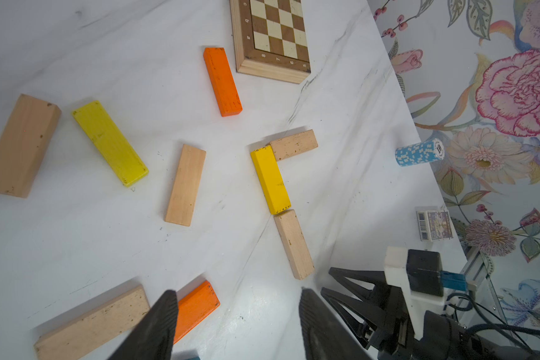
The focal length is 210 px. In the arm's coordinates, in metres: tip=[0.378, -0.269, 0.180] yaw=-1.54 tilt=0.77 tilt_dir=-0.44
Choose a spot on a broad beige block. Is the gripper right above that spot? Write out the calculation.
Broad beige block: pixel (18, 145)
Spot straight below the gripper: (181, 256)
Gap right in the image ≈ -0.153 m
Gap up in the image ≈ 0.100 m
Image right, in the arm's axes = (cos(yaw), sin(yaw)) = (cos(-1.54), sin(-1.54)) = (0.031, -1.000)
Image up, in the arm's axes = (-sin(yaw), cos(yaw)) = (1.000, 0.031)
Move = gap right × image right + gap up × image up = -0.153 × (0.031, -1.000) + 0.100 × (1.000, 0.031) = (0.095, 0.156) m
Target = tip + move = (0.378, -0.269) + (0.095, 0.156) = (0.473, -0.113) m
Length of the move = √(0.095² + 0.156²) = 0.183 m
Lined up (within 0.02 m)? 0.183 ≥ 0.02, so no
